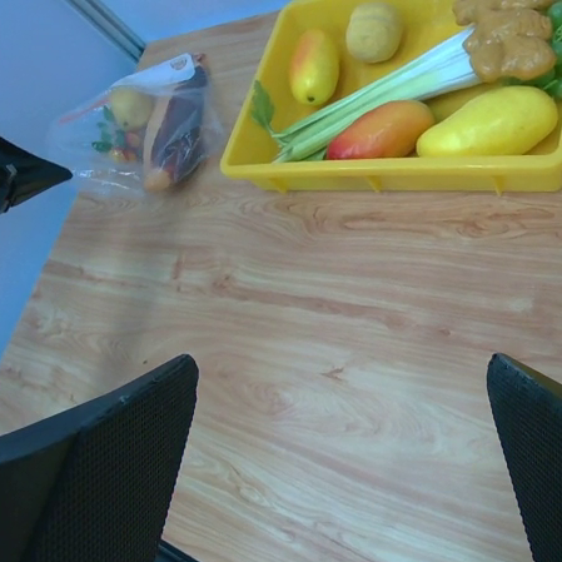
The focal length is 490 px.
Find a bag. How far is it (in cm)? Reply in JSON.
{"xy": [142, 137], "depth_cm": 70.7}
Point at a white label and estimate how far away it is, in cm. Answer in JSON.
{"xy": [178, 69], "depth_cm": 72.8}
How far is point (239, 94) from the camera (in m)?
0.685
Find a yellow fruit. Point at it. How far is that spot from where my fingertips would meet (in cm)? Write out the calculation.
Where the fingertips would meet: pixel (342, 364), depth ≈ 14.9 cm
Yellow fruit: pixel (314, 71), depth ≈ 53.5 cm
Ahead = object depth - fingertip depth = 53.5 - 14.9 = 38.6 cm
Right of the fingertips ≈ -3.4 cm
Down from the fingertips ≈ -27.1 cm
Distance = √(ahead² + right² + down²) = √(38.6² + (-3.4)² + (-27.1)²) = 47.3 cm
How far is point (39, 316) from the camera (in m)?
0.735
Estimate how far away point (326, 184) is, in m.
0.518
